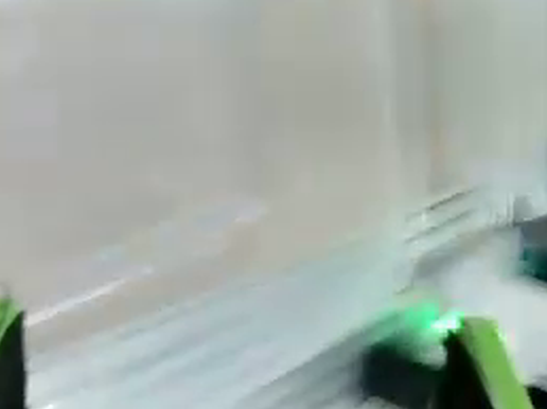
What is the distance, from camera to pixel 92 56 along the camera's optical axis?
0.382m

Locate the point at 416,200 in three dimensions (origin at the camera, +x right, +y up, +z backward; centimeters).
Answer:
(11.6, 0.2, -61.8)

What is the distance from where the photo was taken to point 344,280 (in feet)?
1.891

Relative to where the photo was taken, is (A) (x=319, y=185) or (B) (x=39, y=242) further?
(A) (x=319, y=185)

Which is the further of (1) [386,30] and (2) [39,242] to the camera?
(1) [386,30]

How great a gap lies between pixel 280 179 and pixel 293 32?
0.095 metres

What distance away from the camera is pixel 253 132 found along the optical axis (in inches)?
18.72

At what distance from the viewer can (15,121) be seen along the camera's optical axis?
0.358 metres

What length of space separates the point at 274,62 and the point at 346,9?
79 mm

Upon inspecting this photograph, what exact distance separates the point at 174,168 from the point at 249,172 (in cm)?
6.0

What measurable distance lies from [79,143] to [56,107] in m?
0.025

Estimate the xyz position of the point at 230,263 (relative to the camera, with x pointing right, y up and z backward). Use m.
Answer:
(-0.027, -0.038, -0.485)

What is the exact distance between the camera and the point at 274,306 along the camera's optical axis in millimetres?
526

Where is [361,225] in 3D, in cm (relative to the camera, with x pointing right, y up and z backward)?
(6.6, -1.6, -57.5)

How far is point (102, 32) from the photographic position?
0.384 metres

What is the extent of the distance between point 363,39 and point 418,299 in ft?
1.605

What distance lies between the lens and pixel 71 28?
0.370m

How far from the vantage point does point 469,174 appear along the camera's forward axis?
0.674 m

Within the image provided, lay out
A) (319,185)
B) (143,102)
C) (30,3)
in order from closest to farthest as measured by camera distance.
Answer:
(30,3)
(143,102)
(319,185)

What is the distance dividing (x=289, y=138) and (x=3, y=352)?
1.269ft

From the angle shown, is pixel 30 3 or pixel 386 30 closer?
pixel 30 3

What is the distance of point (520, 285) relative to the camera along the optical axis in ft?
3.105

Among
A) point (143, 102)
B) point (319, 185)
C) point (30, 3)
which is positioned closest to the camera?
point (30, 3)
